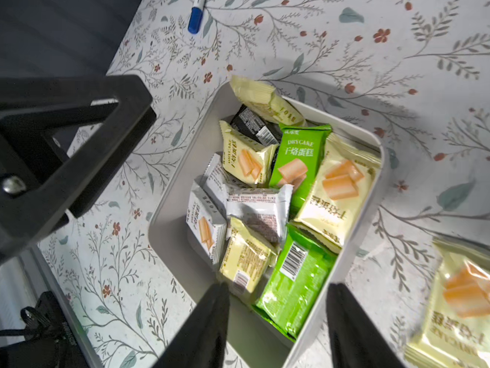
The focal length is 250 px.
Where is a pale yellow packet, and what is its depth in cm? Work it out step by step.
Pixel: (329, 212)
Edge pixels: (318, 232), (355, 147)
Size in pixels = √((355 − 318)² + (232 − 147)²) = 93 px
Real size ≈ 7.3 cm
Depth = focal length × real size ÷ size in pixels = 250 × 7.3 ÷ 93 = 19.6 cm
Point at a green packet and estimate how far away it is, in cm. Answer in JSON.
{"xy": [304, 264], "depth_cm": 20.1}
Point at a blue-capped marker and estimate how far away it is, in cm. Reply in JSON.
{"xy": [195, 16], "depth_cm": 40.7}
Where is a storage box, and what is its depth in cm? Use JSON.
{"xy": [269, 353], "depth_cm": 19.9}
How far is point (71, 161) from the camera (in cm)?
11.0
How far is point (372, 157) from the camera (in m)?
0.20
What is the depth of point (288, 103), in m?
0.23
